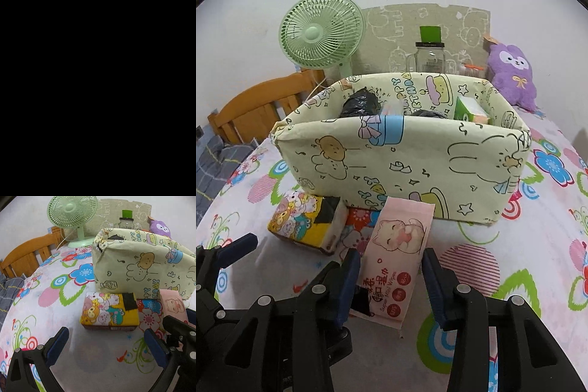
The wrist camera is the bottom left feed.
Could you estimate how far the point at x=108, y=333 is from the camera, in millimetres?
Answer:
~117 mm
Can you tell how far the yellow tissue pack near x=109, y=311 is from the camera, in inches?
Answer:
~4 in
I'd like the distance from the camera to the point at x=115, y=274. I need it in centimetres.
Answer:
~11 cm
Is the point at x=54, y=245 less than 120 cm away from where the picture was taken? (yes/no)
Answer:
yes
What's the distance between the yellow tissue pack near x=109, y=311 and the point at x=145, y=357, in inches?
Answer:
~3 in
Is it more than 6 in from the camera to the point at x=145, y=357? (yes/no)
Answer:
no
